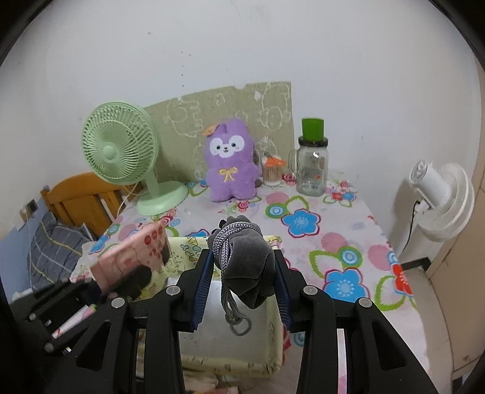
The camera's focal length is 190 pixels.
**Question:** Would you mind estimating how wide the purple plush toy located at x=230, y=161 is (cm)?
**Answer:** roughly 12.1 centimeters

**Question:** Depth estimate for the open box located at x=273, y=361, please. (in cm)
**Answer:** Looks like 10.5 centimeters.

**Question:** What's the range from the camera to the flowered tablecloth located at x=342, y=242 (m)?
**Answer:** Roughly 0.310 meters.

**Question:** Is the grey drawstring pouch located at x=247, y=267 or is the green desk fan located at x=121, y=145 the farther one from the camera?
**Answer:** I think the green desk fan.

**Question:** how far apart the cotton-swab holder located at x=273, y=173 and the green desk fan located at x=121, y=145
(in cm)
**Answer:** roughly 38.6 centimeters

